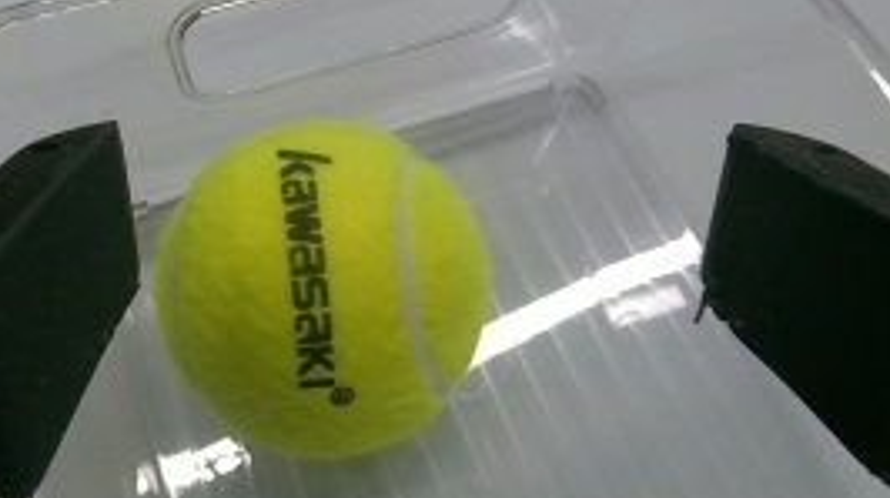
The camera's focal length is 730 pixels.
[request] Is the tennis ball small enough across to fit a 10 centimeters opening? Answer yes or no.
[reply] Yes.
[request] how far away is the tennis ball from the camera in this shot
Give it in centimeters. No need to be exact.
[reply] 12 centimeters.
